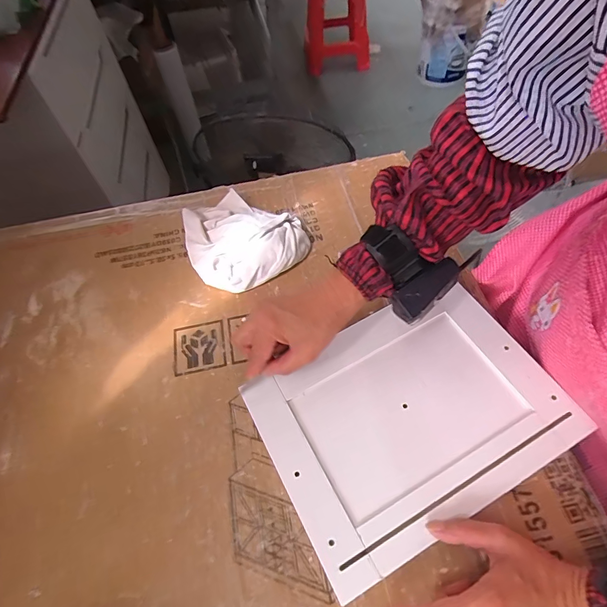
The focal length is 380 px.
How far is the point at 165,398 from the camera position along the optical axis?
0.437 metres

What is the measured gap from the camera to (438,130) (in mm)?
340

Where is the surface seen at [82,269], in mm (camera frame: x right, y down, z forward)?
(-307, -47, 535)

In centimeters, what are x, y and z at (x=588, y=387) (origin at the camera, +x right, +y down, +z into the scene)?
(24.5, 7.2, 33.1)

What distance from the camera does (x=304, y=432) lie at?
395mm

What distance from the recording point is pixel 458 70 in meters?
1.960

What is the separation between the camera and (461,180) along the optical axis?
0.334m

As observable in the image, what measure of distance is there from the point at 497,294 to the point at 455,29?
185.3 cm

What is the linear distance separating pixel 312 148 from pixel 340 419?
1028mm

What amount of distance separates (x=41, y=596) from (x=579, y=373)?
51.4 centimetres

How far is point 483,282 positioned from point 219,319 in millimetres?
334

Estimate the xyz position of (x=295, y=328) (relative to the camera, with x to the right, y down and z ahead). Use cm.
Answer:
(-0.8, 2.4, 36.0)

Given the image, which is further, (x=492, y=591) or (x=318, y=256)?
(x=318, y=256)

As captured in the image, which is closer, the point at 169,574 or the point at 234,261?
the point at 169,574

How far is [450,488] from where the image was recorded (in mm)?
354

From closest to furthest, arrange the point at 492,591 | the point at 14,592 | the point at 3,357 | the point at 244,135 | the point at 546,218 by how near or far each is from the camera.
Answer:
the point at 492,591 → the point at 14,592 → the point at 546,218 → the point at 3,357 → the point at 244,135

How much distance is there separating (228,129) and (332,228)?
30.47 inches

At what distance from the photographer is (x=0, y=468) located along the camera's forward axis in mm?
398

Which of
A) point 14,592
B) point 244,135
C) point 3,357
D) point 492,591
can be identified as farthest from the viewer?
point 244,135

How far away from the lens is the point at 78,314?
1.610 ft

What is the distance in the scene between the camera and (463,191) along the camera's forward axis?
0.334 meters

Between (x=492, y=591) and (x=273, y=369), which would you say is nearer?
(x=492, y=591)

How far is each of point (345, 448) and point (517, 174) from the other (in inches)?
11.69
